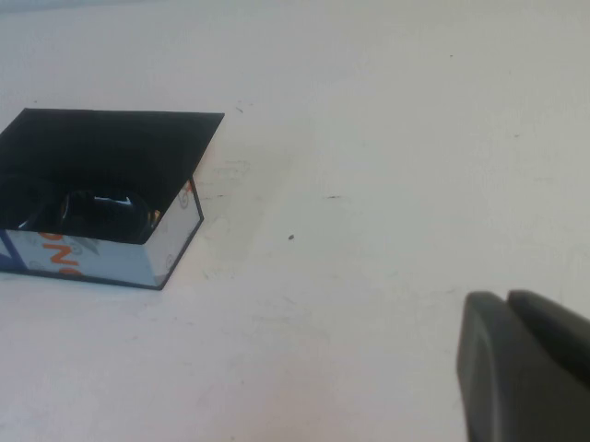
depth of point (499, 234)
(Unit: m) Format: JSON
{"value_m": 0.330}
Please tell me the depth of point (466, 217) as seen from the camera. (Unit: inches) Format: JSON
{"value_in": 13.6}
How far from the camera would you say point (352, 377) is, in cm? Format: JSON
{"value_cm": 26.5}
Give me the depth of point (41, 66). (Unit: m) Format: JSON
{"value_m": 0.593}
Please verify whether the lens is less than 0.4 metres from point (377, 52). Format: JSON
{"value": false}
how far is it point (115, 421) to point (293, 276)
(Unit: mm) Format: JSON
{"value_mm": 120}
